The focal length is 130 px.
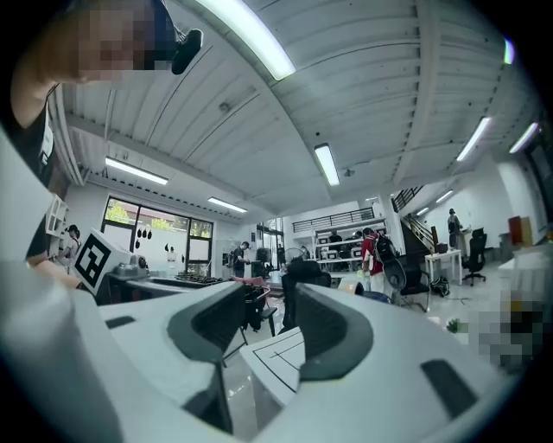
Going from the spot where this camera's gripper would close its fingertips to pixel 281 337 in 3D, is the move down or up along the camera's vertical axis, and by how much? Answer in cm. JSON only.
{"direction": "down", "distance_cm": 53.6}

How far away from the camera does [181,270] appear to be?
3578mm

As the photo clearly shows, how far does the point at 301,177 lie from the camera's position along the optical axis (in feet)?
9.153

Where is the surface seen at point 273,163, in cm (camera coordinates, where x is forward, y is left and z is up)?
(235.1, -9.0, 107.6)

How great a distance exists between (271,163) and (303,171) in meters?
0.728

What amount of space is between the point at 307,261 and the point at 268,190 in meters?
2.395

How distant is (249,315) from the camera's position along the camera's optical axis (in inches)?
37.00

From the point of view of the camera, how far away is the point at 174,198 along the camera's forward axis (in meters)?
3.397

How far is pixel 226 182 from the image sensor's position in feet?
9.410

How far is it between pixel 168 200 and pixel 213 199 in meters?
1.792

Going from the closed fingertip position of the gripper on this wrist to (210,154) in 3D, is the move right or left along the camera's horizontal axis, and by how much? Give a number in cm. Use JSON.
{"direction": "left", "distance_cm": 99.5}

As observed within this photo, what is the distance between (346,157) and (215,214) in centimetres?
441.4

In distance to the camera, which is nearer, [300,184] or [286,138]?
[286,138]

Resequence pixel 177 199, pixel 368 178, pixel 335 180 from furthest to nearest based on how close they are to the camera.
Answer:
pixel 177 199
pixel 368 178
pixel 335 180

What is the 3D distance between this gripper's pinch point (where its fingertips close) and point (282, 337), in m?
0.691

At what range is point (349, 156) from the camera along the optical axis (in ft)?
6.868

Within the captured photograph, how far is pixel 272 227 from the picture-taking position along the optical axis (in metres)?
5.904

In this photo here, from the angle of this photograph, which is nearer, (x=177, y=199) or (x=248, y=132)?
(x=248, y=132)

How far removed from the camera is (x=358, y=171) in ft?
8.306

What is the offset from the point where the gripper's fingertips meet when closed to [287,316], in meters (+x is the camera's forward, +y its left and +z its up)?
(1.075, -0.202, -0.946)

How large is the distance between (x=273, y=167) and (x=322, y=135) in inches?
42.34

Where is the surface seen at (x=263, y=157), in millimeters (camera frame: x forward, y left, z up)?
(2183, 99, 1117)

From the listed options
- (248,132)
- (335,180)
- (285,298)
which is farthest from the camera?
(335,180)

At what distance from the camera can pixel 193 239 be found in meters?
4.132

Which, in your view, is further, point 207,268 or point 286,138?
point 207,268

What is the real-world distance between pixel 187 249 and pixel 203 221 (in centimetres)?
118.2

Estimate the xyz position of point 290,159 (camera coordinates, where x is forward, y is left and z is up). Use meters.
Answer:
(2.243, -0.403, 1.120)
